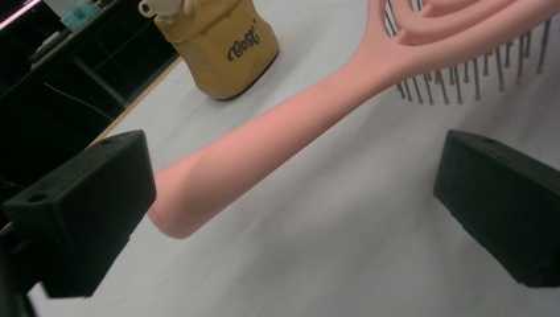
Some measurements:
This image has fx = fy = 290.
From where this photo was taken, how far away is pixel (215, 169)? (in cm) Answer: 10.2 cm
Of the handle near (278, 132) and the tan cup near (218, 45), which is a longer way from the camera? Answer: The tan cup
Find which of pixel (78, 178) and pixel (305, 210) lies farther from the camera. Answer: Pixel (305, 210)
